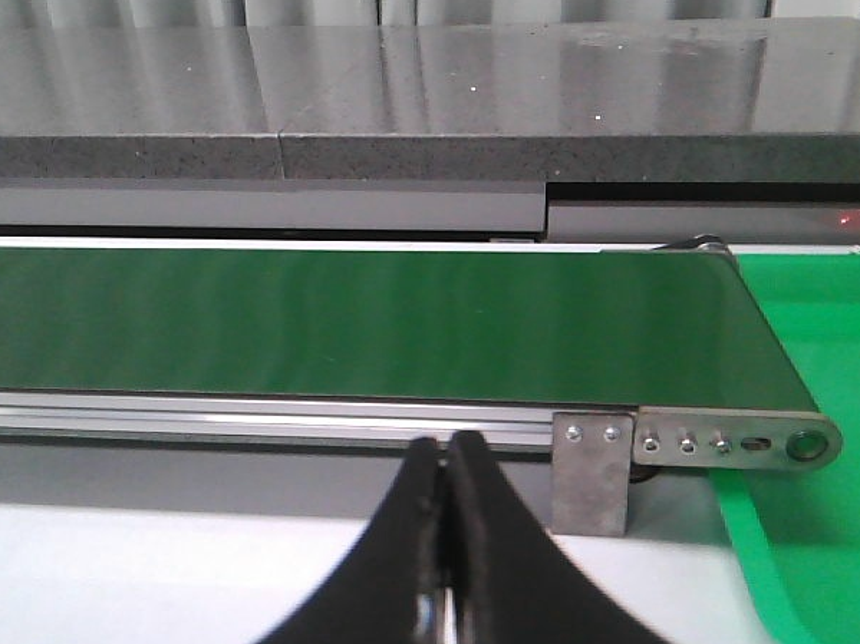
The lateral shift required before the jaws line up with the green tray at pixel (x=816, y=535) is 166 millimetres to the right.
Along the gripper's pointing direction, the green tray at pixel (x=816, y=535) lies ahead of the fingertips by 167 millimetres.
